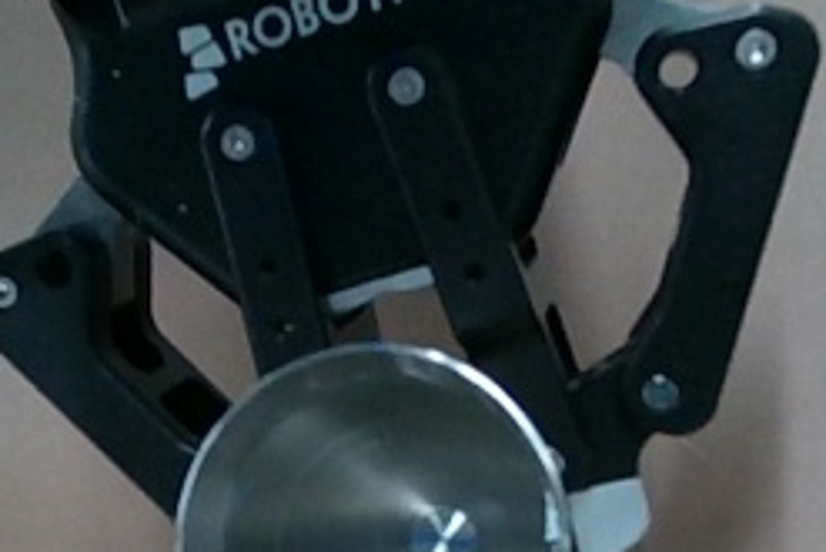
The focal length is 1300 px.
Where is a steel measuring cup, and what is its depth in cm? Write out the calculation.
Position in the image: (376, 520)
Endpoints: (196, 454), (574, 540)
Apparent size = sqrt((574 - 196)**2 + (540 - 454)**2) = 388 px
Physical size ~ 4.8 cm
Distance from the camera = focal length * physical size / apparent size = 1300 * 4.8 / 388 = 16.1 cm
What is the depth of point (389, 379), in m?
0.159
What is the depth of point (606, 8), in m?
0.177
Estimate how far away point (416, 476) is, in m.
0.168
